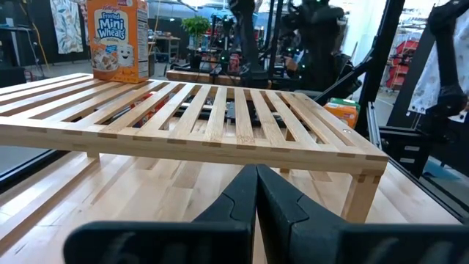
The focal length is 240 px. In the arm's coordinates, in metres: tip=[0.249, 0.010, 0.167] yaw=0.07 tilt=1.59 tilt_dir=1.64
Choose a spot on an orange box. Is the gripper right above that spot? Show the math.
Orange box: at (118, 17)
Where the gripper would land: below the image
Gap right in the image ≈ -0.162 m
Gap up in the image ≈ 0.222 m
Image right, in the arm's axes = (cos(yaw), sin(yaw)) = (cos(0.07), sin(0.07)) = (0.998, 0.070)
Image up, in the arm's axes = (-sin(yaw), cos(yaw)) = (-0.070, 0.998)
Move = gap right · image right + gap up · image up = -0.162 · (0.998, 0.070) + 0.222 · (-0.070, 0.998) = (-0.177, 0.210) m
Target = tip + move = (0.249, 0.010) + (-0.177, 0.210) = (0.072, 0.220) m
Length of the move = √((-0.177)² + 0.210²) = 0.275 m
Lined up (within 0.02 m)? 0.275 ≥ 0.02, so no
